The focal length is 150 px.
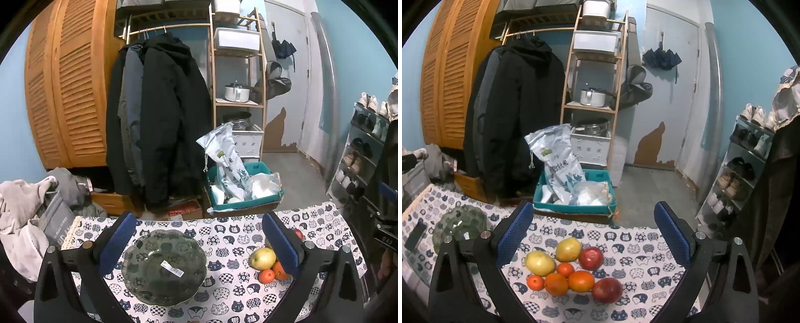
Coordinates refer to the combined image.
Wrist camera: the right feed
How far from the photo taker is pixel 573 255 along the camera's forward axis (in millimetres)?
346

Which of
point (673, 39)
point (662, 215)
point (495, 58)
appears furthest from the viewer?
point (673, 39)

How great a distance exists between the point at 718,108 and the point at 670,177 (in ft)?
3.135

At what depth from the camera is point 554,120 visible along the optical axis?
2.565 ft

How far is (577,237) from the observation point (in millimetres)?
436

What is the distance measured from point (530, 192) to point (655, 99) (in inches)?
57.34

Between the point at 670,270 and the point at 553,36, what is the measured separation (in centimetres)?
142.4

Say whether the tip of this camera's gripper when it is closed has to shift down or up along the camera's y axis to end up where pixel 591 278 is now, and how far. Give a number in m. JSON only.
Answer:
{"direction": "down", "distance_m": 0.242}

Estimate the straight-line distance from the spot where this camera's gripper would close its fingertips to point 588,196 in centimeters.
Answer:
53.1

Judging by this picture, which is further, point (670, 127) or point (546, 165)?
point (670, 127)

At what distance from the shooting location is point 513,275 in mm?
272

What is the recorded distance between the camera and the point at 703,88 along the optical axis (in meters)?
1.223

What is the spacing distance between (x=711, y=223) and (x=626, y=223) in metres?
0.714

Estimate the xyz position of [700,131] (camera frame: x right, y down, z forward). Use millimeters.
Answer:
(1169, -331, 1383)

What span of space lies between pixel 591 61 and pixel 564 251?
106.7 cm

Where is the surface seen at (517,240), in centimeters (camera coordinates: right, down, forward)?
(-4.7, 4.9, 7.7)

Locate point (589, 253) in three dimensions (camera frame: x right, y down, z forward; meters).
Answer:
(-0.013, 0.240, 0.346)

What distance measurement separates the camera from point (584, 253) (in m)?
0.346

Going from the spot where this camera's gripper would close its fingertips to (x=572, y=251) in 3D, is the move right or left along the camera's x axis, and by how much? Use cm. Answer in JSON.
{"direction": "left", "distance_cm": 6.0}

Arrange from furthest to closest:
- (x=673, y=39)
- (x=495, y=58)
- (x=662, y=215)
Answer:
(x=673, y=39) → (x=495, y=58) → (x=662, y=215)

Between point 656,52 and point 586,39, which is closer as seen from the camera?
point 586,39

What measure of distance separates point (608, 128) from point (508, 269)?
3.064 ft

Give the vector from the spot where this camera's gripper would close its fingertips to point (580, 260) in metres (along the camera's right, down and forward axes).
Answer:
(-0.037, 0.224, 0.210)

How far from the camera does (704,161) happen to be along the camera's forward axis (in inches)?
52.83

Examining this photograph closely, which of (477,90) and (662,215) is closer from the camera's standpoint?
(662,215)

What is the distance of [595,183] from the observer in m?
0.617

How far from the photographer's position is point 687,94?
1.383 m
